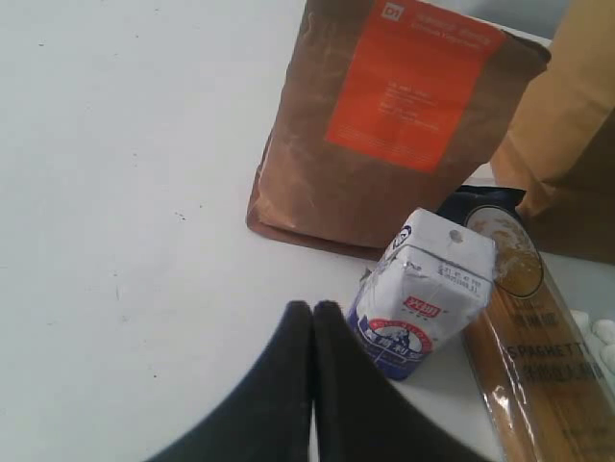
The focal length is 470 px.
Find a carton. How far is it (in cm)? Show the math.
Position in the image: (423, 294)
Endpoints: (377, 262), (464, 327)
Apparent size = sqrt((464 - 377)^2 + (327 - 262)^2) = 109 px
True size ≈ 5.2 cm
Distance = focal length * true size / apparent size = 470 * 5.2 / 109 = 22.4 cm
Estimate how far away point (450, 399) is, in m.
0.284
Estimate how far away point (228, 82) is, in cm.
43.1
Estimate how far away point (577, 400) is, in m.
0.278
